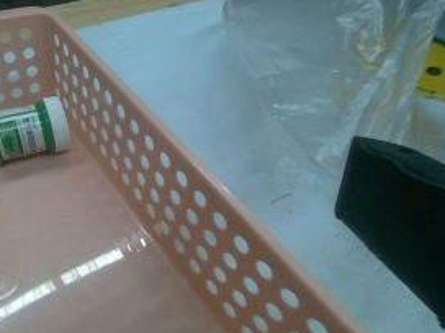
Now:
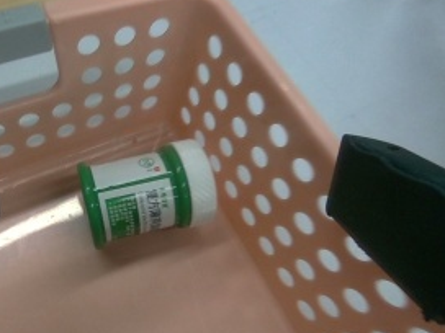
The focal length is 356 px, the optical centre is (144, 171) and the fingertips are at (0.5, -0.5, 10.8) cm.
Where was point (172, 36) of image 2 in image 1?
[36, 40]
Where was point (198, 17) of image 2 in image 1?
[48, 28]
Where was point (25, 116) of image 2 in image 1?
out of view
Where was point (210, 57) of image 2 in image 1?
[64, 55]
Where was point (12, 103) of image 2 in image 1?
out of view
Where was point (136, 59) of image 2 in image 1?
[16, 53]
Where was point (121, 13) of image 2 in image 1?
[0, 23]
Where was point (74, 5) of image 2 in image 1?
out of view
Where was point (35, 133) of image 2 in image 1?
out of view
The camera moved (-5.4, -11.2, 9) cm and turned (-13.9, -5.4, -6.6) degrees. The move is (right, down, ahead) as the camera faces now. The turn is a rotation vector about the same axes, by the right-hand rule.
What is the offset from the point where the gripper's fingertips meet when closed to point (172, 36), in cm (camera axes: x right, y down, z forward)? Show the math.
Match in image 1: (36, 40)
Lens distortion: small
With the camera's turn undone = (36, 40) rotated by (13.9, 5.4, 6.6) degrees = (82, -77)
Disparity in y = -77 − 36 = -113 px
Pixels from centre = -77 − 171 = -248 px
Depth = (focal length × move down − pixels from centre × move ahead) / disparity = (356 × (-11.2) − (-248) × 9) / (-113) = (-3987.2 − (-2232)) / (-113) = -1755.2 / (-113) = 15.5 cm
Right of the camera = (x − centre x) × depth / focal length = (172 − 144) × 15.5 / 356 = 1.2 cm
Down from the camera = (y − centre y) × depth / focal length = (36 − 171) × 15.5 / 356 = -5.9 cm
Offset = (right, down, depth) − fingertips = (1.2, -5.9, 15.5) − (0.5, -0.5, 10.8) = (0.7, -5.4, 4.7) cm
Would closing now pinch that exact spot? no
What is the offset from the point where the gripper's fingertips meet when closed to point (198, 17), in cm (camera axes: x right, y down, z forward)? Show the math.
Match in image 1: (48, 28)
Lens distortion: small
With the camera's turn undone = (48, 28) rotated by (13.9, 5.4, 6.6) degrees = (96, -91)
Disparity in y = -91 − 17 = -108 px
Pixels from centre = -91 − 171 = -262 px
Depth = (focal length × move down − pixels from centre × move ahead) / disparity = (356 × (-11.2) − (-262) × 9) / (-108) = (-3987.2 − (-2358)) / (-108) = -1629.2 / (-108) = 15.1 cm
Right of the camera = (x − centre x) × depth / focal length = (198 − 144) × 15.1 / 356 = 2.3 cm
Down from the camera = (y − centre y) × depth / focal length = (17 − 171) × 15.1 / 356 = -6.5 cm
Offset = (right, down, depth) − fingertips = (2.3, -6.5, 15.1) − (0.5, -0.5, 10.8) = (1.8, -6.0, 4.3) cm
Would closing now pinch that exact spot? no
